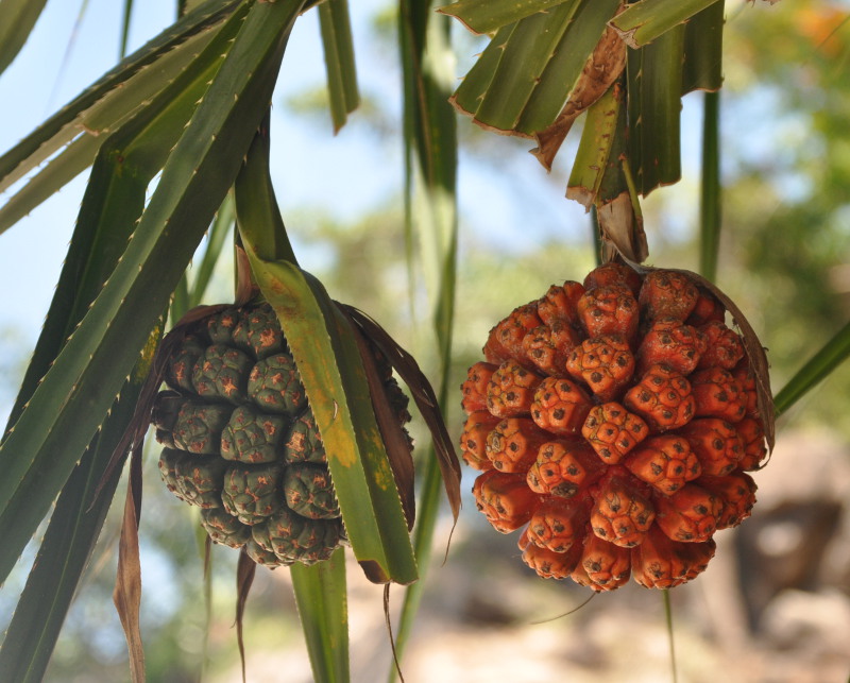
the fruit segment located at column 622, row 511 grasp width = 3.7 centimetres
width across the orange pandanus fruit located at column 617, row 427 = 18.1 centimetres
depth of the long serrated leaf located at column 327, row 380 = 72.6 centimetres
